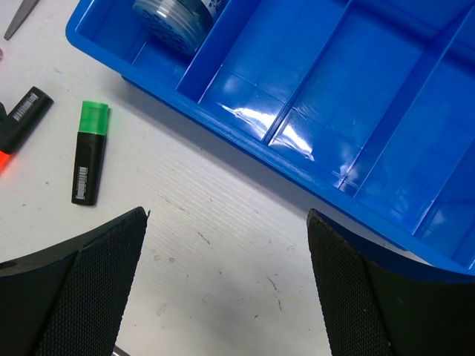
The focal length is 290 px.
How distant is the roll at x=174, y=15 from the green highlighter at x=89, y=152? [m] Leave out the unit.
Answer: 0.154
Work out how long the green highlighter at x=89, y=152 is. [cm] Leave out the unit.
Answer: 10.6
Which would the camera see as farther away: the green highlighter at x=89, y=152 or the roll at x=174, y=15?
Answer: green highlighter
